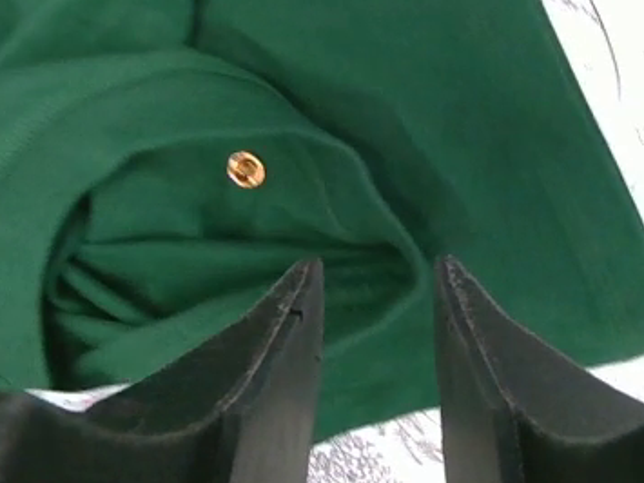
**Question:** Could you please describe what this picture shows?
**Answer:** A dark gripper's two fingers reach over a folded dark green cloth with a small round gold-coloured piece on it, lying on a white, speckled surface.

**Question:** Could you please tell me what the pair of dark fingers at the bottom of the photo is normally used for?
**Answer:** They are normally used for gripping and picking up objects.

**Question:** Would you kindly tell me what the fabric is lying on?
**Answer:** The fabric is lying on a white surface with a speckled pattern.

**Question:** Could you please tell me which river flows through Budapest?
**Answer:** The Danube

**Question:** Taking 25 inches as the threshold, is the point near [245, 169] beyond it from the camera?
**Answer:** No.

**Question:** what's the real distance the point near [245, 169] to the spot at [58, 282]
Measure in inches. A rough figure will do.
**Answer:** 3

